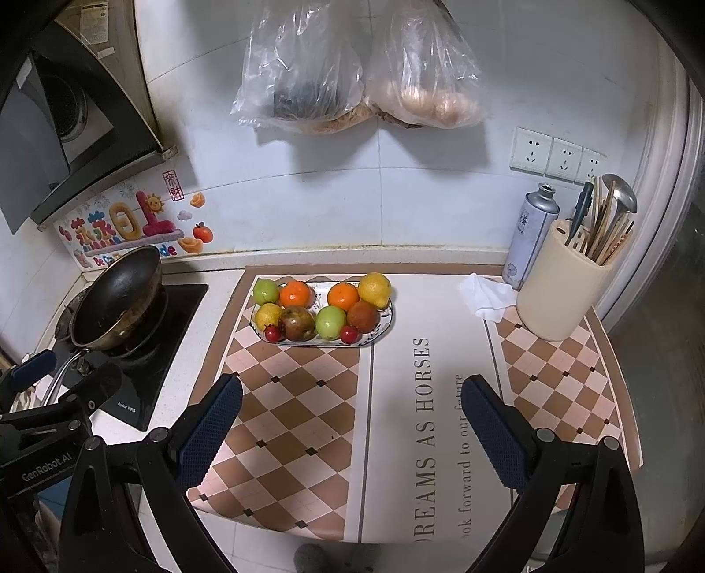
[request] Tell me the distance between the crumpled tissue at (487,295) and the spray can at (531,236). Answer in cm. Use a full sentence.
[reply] Between the crumpled tissue at (487,295) and the spray can at (531,236), the distance is 15.9 cm.
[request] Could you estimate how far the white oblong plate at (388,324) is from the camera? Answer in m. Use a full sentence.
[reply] The white oblong plate at (388,324) lies at roughly 0.481 m from the camera.
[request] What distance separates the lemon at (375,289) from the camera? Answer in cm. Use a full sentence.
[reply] In this image, the depth of the lemon at (375,289) is roughly 48.2 cm.
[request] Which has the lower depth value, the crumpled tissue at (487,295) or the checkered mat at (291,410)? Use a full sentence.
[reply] Looking at the crumpled tissue at (487,295) and the checkered mat at (291,410), the camera sits closer to the checkered mat.
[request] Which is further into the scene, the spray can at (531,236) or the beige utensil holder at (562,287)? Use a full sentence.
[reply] Given the spray can at (531,236) and the beige utensil holder at (562,287), the farther one from the lens is the spray can.
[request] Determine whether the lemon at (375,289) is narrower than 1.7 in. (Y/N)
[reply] N
